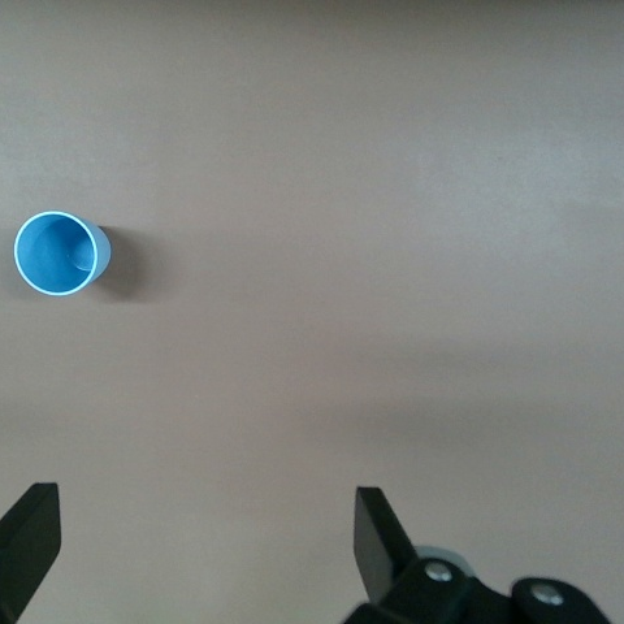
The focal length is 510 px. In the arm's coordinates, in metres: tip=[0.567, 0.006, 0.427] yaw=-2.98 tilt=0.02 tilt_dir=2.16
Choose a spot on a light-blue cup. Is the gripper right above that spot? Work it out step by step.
Light-blue cup: pixel (61, 250)
Where the gripper would land: (229, 318)
Gap right in the image ≈ -0.183 m
Gap up in the image ≈ 0.081 m
Image right, in the arm's axes = (cos(yaw), sin(yaw)) = (cos(-2.98), sin(-2.98)) = (-0.987, -0.161)
Image up, in the arm's axes = (-sin(yaw), cos(yaw)) = (0.161, -0.987)
Move = gap right × image right + gap up × image up = -0.183 × (-0.987, -0.161) + 0.081 × (0.161, -0.987) = (0.194, -0.050) m
Goal = tip + move = (0.567, 0.006) + (0.194, -0.050) = (0.761, -0.044) m
Length of the move = √(0.194² + (-0.050)²) = 0.200 m
Lined up (within 0.02 m)? 0.200 ≥ 0.02, so no
